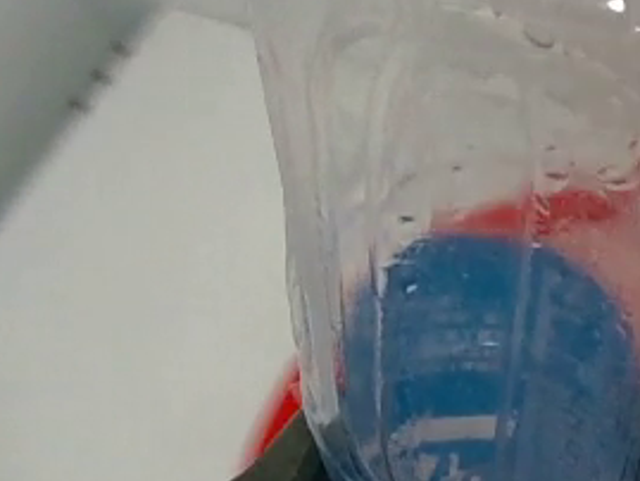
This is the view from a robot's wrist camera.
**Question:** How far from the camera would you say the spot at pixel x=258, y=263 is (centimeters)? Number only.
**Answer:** 64.3

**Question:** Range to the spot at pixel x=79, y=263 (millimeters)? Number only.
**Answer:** 706

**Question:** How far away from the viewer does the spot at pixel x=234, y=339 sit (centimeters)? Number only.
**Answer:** 62.0

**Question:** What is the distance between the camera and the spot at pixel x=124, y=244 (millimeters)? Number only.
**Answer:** 699

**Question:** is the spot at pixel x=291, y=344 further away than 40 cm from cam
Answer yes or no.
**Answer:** yes

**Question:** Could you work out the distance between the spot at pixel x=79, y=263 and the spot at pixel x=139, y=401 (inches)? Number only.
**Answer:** 5.1

